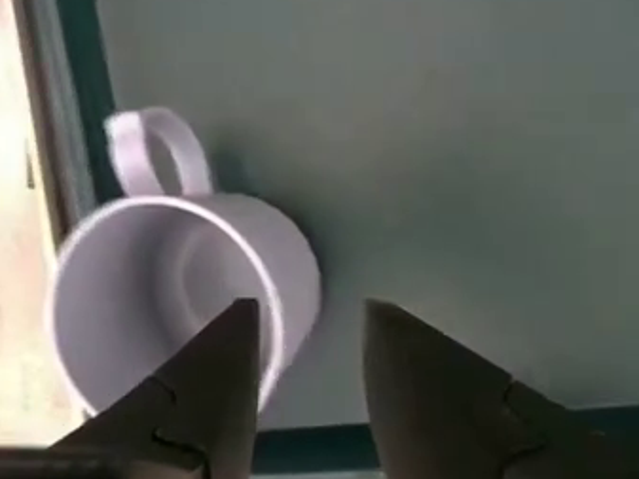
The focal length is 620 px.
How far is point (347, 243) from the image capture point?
0.266 m

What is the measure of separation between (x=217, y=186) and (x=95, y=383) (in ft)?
0.347

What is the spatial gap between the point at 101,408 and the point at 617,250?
0.200 metres

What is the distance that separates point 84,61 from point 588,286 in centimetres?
23.5

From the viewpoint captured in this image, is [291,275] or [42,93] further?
[42,93]

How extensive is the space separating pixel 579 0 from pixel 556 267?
0.104 m

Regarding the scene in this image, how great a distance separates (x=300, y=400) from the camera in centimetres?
27.2

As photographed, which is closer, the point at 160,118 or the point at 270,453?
the point at 160,118

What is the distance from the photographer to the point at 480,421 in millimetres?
67

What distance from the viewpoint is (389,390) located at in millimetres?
89

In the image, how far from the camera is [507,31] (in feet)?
0.829

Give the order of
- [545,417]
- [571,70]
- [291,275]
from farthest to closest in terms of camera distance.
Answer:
1. [571,70]
2. [291,275]
3. [545,417]

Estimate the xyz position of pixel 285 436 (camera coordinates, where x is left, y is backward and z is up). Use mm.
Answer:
(16, -272, -87)

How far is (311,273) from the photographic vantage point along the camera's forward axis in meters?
0.257

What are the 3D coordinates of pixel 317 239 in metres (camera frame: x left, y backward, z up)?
(0.002, -0.267, 0.000)

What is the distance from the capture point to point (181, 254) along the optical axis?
260 millimetres

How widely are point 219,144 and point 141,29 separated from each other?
0.066 m

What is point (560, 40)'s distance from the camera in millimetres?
250

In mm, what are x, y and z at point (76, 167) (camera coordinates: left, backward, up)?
(110, -265, 33)

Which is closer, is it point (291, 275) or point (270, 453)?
point (291, 275)

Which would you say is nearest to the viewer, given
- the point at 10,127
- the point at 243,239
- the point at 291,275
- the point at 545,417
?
the point at 545,417

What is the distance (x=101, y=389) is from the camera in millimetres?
201

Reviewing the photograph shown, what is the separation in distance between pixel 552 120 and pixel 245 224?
0.130 meters
